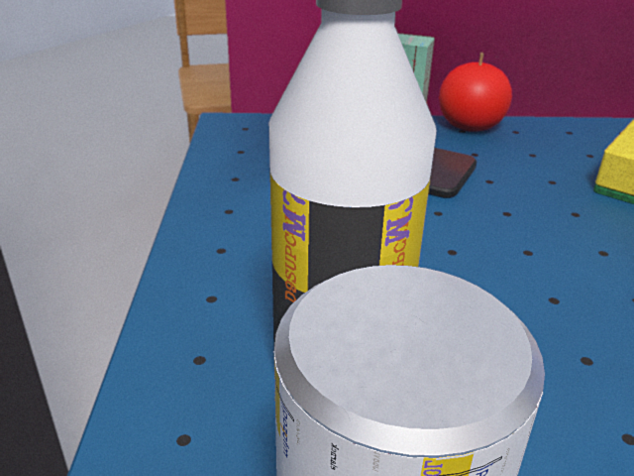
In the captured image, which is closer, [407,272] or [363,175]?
[407,272]

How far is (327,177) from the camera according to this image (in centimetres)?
22.1

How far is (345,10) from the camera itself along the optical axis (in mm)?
206

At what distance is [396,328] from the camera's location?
0.570ft

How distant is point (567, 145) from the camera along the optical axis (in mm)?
553

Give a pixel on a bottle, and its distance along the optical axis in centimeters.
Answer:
[348, 154], 21.5 centimeters

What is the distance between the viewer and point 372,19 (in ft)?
0.687

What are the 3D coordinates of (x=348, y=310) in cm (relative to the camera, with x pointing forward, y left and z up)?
(18.0, -0.9, -2.1)

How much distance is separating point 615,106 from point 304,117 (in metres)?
0.892

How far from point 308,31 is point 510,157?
46.4cm

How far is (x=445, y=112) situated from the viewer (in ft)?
1.844

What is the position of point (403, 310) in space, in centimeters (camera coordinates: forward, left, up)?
(18.1, -2.5, -2.1)

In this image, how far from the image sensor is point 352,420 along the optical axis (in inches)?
5.81

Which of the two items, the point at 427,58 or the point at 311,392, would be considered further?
the point at 427,58

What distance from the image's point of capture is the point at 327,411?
0.151m

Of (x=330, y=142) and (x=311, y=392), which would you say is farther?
(x=330, y=142)

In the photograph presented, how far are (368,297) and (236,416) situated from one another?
0.431 feet

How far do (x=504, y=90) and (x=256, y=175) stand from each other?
0.757ft
